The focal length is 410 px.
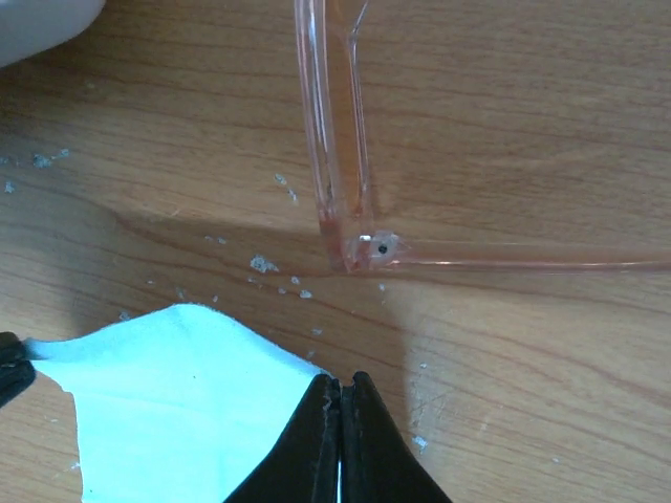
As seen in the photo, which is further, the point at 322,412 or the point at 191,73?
the point at 191,73

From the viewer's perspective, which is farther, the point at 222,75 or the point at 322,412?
the point at 222,75

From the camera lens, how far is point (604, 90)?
10.2cm

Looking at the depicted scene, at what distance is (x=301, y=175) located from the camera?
121 millimetres

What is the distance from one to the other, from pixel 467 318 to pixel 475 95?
0.207 feet

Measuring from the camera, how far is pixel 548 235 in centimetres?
11.3

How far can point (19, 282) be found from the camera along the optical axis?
14.8 centimetres

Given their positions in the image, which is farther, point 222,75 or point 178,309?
point 178,309

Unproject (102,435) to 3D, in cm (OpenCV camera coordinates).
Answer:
(-9.0, 7.2, 15.7)

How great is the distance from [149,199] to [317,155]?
0.06 metres

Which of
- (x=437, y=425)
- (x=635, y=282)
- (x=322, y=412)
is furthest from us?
(x=437, y=425)

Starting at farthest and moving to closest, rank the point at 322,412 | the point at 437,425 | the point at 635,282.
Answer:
the point at 437,425 > the point at 635,282 > the point at 322,412

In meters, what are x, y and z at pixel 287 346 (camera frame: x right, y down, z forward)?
(-0.016, 0.032, 0.136)

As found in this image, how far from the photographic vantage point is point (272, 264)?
130mm

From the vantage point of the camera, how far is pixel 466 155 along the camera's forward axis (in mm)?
112

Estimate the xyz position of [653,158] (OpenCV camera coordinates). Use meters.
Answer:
(0.082, -0.023, 0.104)

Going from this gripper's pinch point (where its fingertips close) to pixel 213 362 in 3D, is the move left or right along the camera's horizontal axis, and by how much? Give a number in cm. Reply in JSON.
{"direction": "left", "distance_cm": 4.3}

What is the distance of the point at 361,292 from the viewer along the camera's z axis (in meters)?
0.13

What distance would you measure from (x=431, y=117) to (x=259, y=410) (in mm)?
109

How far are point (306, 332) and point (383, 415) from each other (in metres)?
0.07

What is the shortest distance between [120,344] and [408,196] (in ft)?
0.36

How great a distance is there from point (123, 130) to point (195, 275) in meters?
0.05

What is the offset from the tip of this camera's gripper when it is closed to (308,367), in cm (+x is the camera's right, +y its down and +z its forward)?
(-1.0, 0.6, 4.0)

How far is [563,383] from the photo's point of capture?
0.12 metres

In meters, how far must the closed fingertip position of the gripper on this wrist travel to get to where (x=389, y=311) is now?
0.04

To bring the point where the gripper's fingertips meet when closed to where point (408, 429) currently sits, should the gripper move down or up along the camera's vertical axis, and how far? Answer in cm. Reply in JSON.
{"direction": "down", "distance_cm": 2.7}

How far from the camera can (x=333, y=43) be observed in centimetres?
11.1
